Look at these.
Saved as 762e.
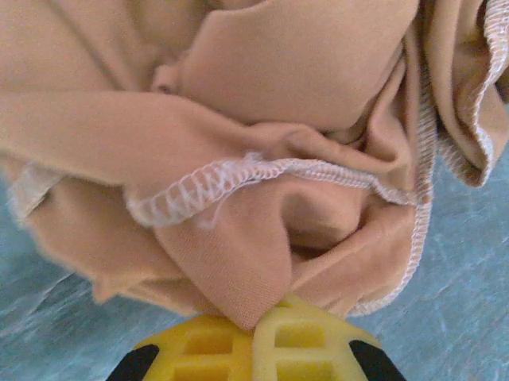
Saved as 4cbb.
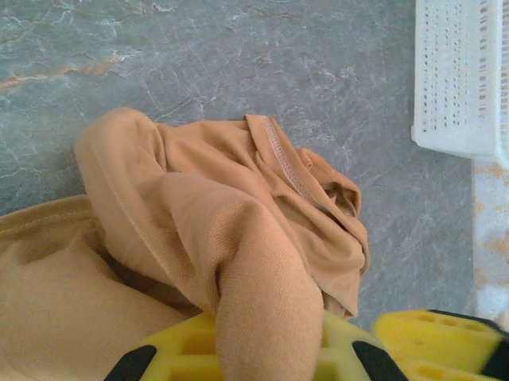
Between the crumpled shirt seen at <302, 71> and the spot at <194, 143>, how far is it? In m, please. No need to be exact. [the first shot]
0.03

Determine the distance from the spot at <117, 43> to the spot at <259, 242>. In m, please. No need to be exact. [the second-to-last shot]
0.06

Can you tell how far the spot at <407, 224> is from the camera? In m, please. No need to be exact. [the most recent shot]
0.41

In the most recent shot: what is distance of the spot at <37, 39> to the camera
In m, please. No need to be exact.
0.17

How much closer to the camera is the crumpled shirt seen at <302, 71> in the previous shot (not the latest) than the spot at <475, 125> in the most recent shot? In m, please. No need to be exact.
0.25

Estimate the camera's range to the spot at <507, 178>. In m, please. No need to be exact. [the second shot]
0.56

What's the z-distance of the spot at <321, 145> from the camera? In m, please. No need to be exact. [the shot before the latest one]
0.09

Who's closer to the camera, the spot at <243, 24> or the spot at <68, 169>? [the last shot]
spot at <68, 169>

